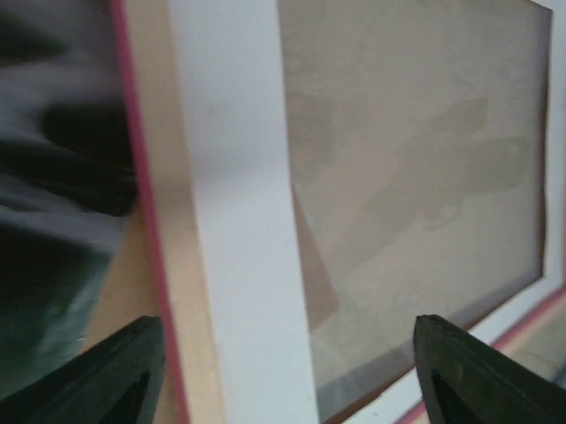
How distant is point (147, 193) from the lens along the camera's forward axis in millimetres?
122

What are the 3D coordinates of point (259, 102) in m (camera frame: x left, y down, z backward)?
(0.011, -0.051, -0.160)

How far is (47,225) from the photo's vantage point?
11.7 cm

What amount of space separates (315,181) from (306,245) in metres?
0.035

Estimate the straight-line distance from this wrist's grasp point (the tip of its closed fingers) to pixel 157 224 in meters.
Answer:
0.059

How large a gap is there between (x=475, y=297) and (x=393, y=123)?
177 millimetres

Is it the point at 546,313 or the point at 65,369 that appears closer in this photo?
the point at 65,369

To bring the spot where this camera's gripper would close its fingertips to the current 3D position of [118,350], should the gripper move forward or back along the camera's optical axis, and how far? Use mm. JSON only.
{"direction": "back", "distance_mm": 23}

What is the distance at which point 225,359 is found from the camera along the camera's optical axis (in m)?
0.156

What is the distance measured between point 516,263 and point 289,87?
300 mm

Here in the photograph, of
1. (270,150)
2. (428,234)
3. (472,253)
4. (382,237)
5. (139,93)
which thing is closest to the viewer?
(139,93)

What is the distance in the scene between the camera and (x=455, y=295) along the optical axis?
27.6 cm

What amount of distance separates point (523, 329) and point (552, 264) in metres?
0.083

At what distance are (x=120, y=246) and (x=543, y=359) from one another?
0.479m

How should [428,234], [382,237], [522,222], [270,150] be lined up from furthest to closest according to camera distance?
[522,222] → [428,234] → [382,237] → [270,150]

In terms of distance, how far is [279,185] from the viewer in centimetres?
16.8

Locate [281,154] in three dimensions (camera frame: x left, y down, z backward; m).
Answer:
(0.001, -0.029, -0.168)

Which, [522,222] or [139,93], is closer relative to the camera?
[139,93]

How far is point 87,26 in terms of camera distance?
0.392ft

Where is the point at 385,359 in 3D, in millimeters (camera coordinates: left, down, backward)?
(-68, 99, -232)

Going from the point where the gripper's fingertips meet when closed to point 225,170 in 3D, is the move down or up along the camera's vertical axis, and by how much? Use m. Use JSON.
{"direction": "up", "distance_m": 0.052}

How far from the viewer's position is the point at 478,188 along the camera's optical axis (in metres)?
0.285

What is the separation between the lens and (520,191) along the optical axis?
0.328 m

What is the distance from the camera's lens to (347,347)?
210 millimetres

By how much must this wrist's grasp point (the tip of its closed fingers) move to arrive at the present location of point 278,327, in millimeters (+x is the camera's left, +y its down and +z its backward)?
(4, 23, -77)

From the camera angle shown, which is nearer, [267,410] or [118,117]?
[118,117]

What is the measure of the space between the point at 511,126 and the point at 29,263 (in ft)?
1.190
